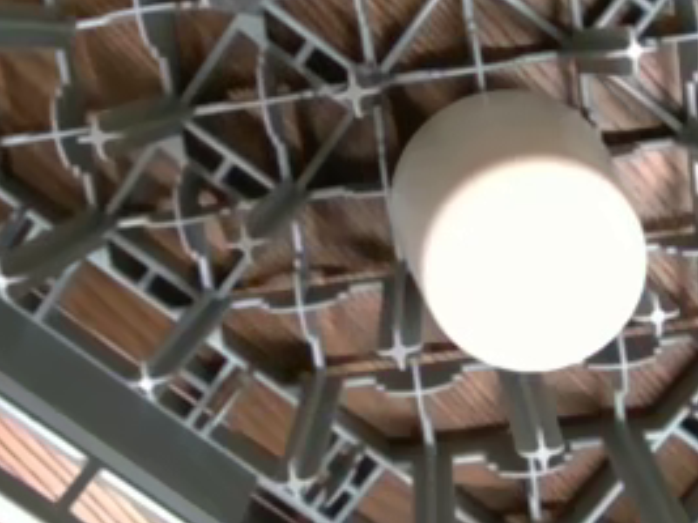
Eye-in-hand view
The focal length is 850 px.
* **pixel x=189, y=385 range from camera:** 0.34 m.
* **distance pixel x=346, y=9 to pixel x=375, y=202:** 0.07 m.
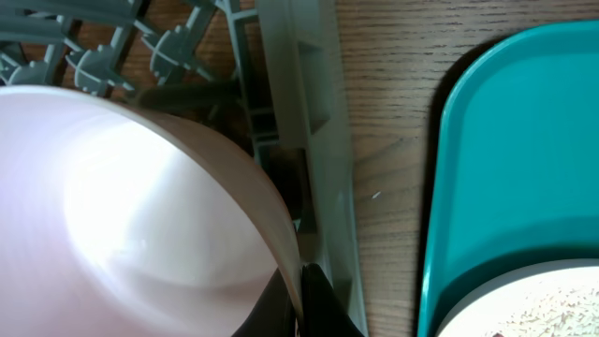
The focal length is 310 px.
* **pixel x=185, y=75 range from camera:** 0.18 m.
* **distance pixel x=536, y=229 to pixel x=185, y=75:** 0.23 m.
